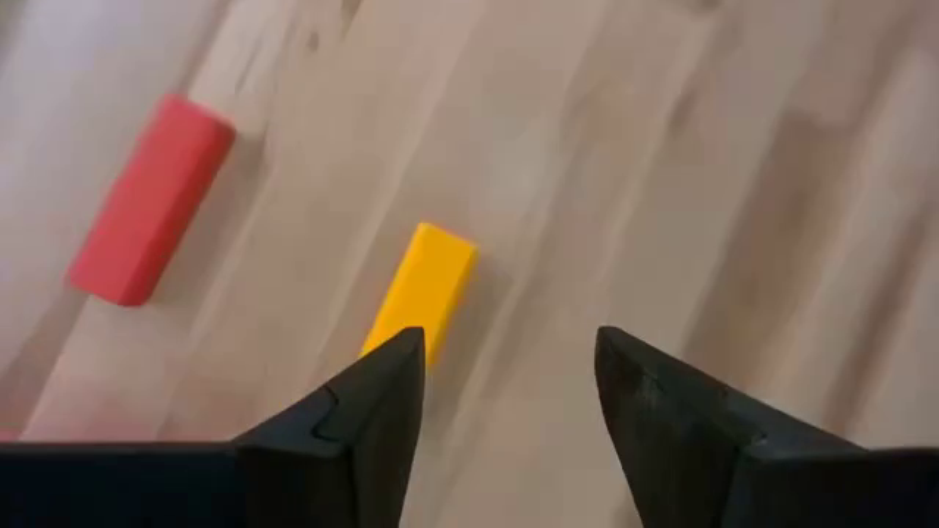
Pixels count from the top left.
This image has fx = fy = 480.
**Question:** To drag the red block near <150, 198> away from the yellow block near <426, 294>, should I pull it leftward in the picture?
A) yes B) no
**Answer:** A

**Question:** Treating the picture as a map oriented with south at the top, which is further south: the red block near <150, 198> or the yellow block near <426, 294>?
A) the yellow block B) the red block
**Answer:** B

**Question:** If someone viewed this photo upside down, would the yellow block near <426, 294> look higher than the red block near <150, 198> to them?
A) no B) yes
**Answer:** B

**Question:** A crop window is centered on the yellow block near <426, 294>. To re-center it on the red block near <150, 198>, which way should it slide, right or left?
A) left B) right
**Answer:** A

